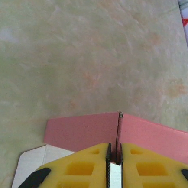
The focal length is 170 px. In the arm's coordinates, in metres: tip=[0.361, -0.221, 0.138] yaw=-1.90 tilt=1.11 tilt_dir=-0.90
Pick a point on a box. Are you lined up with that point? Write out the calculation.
Box: at (83, 131)
Where the gripper would land if lowered vertically: (114, 141)
Error right in the image ≈ 0.005 m (measured in the arm's xy plane; from this camera angle, the point appears left of the landing spot)
Error up in the image ≈ 0.007 m
Image right, in the arm's axes = (cos(yaw), sin(yaw)) = (cos(-1.90), sin(-1.90)) = (-0.323, -0.946)
Image up, in the arm's axes = (-sin(yaw), cos(yaw)) = (0.946, -0.323)
Move = error right · image right + error up · image up = 0.005 · (-0.323, -0.946) + 0.007 · (0.946, -0.323) = (0.005, -0.007) m
New position = tip + move = (0.361, -0.221) + (0.005, -0.007) = (0.366, -0.228) m
Length of the move = √(0.005² + (-0.007)²) = 0.009 m
Lined up (within 0.02 m)? 0.009 < 0.02, so yes
